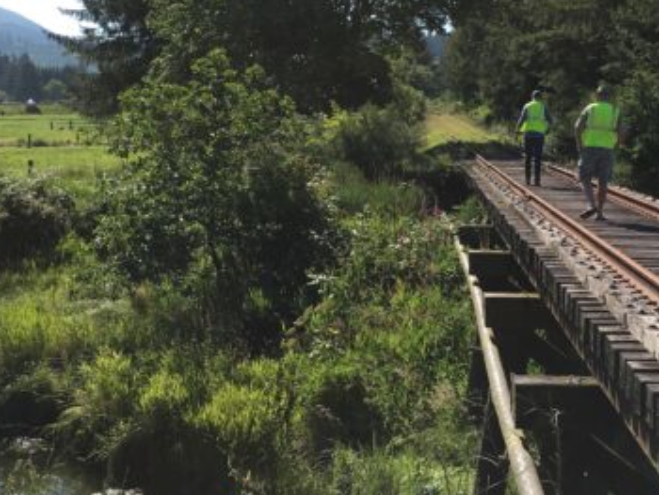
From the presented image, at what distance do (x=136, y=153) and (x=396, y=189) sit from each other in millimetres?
7687

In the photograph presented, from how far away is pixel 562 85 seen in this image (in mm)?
32303

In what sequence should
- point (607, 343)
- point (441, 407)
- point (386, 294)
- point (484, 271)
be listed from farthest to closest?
point (386, 294)
point (484, 271)
point (441, 407)
point (607, 343)

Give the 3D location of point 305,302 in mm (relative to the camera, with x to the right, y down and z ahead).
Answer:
(-375, 860, 15462)

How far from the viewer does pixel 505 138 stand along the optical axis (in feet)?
146

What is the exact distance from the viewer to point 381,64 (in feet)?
90.7

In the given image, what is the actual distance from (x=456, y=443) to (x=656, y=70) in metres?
17.7

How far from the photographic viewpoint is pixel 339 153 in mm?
26641

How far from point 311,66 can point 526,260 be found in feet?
55.3

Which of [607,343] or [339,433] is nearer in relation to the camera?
[607,343]

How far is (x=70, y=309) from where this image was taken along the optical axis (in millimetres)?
16219

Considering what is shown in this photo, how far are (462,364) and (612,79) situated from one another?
18.6 meters

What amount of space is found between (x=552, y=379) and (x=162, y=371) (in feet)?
23.2

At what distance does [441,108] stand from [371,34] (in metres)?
47.7

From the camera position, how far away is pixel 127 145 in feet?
53.9

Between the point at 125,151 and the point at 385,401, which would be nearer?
the point at 385,401

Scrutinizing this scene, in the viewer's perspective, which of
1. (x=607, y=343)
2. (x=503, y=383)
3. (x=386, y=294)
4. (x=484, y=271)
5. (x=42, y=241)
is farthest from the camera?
(x=42, y=241)

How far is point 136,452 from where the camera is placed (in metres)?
11.6

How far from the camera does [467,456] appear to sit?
9.05 meters

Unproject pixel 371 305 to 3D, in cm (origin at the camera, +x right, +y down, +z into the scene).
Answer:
(63, 85, 1432)

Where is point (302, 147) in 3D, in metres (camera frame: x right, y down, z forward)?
(-0.48, -1.78, 16.93)

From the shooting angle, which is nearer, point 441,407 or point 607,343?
point 607,343

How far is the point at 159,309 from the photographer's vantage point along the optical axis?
15.5m
